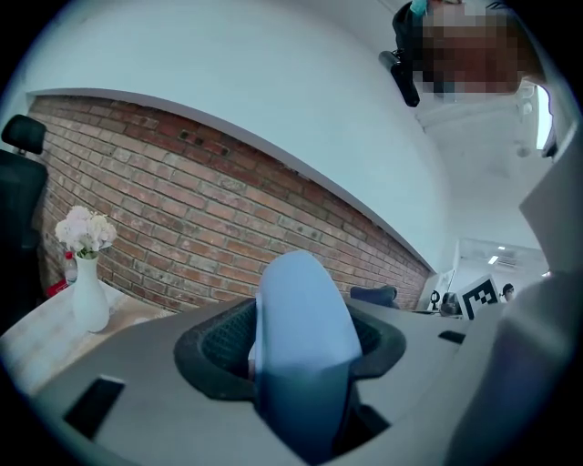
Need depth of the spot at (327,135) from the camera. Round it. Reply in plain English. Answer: The depth of the spot at (327,135) is 0.54 metres.
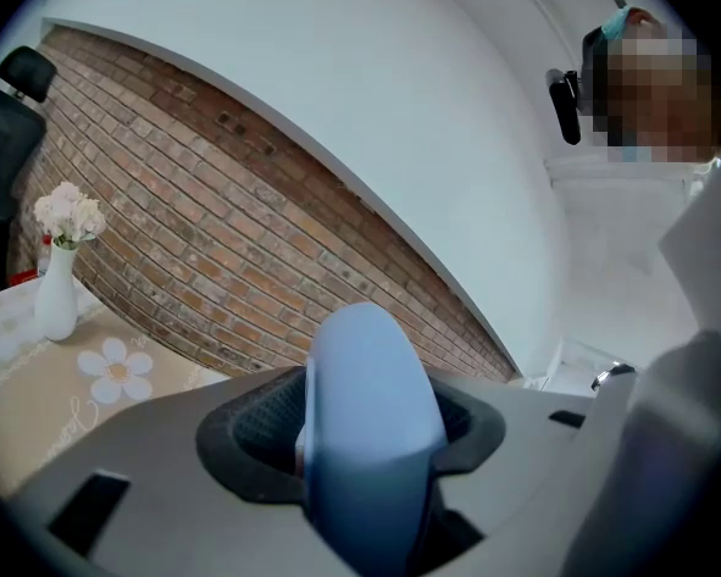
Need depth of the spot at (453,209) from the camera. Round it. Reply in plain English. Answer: The depth of the spot at (453,209) is 0.64 metres.
